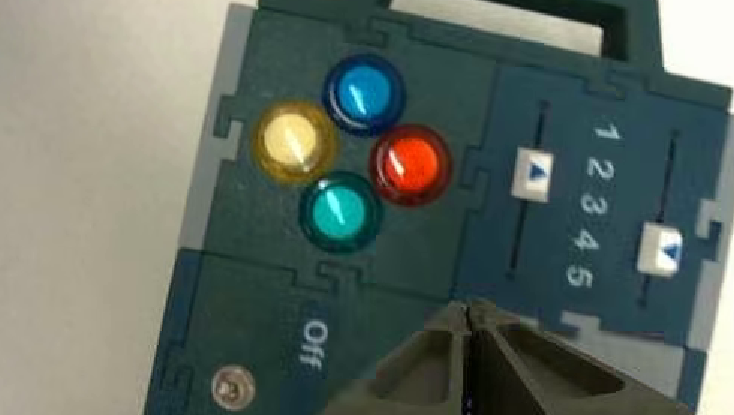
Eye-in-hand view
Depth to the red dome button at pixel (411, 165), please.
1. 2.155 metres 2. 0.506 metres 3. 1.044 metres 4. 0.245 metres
4. 0.245 metres
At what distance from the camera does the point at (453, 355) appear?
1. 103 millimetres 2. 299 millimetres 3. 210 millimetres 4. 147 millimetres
1. 103 millimetres
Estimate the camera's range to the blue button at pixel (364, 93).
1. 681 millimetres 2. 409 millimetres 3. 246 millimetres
3. 246 millimetres
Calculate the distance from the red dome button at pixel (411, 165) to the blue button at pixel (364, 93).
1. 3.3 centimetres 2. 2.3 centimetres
1. 3.3 centimetres
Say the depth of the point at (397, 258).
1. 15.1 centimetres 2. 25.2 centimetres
2. 25.2 centimetres
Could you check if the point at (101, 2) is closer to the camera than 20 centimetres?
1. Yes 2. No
2. No
